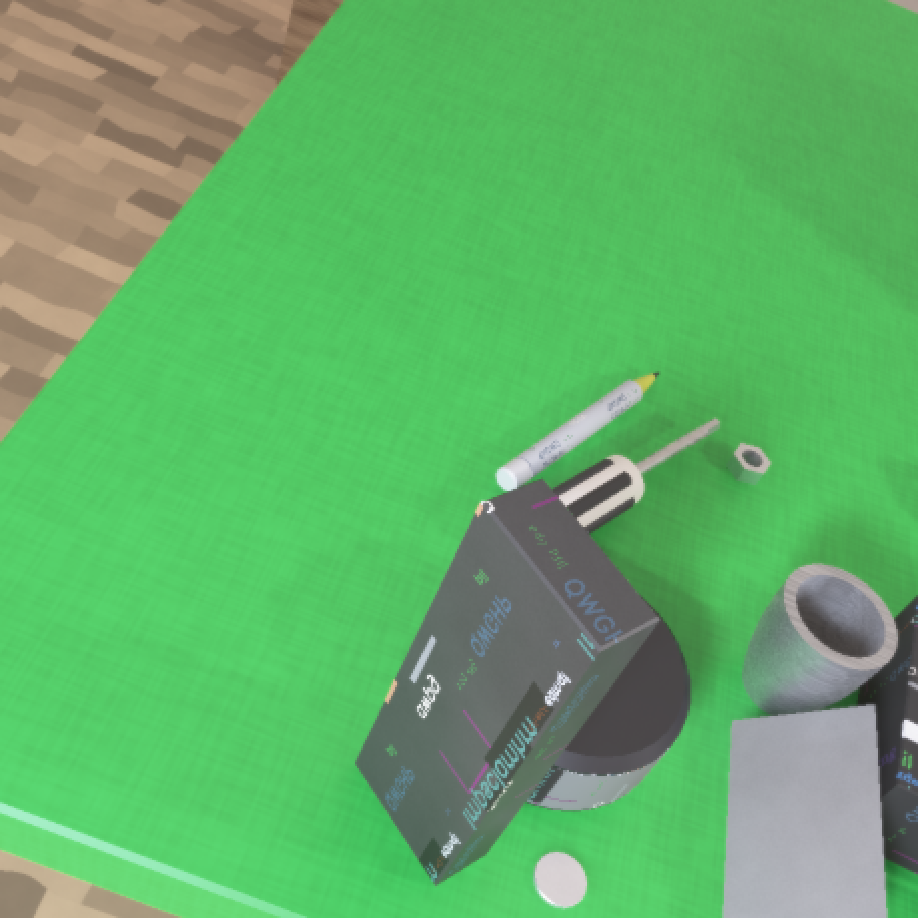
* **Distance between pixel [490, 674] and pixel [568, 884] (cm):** 11.1
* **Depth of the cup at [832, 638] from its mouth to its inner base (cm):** 4.7
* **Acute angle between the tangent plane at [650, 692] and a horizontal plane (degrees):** 0
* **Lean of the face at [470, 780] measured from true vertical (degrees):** 0
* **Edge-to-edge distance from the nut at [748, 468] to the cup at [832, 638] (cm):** 8.8
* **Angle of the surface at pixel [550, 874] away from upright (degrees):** 90
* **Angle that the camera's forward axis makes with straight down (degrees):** 45
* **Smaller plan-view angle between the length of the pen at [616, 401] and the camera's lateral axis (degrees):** 48
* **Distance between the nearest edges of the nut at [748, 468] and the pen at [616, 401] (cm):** 4.8
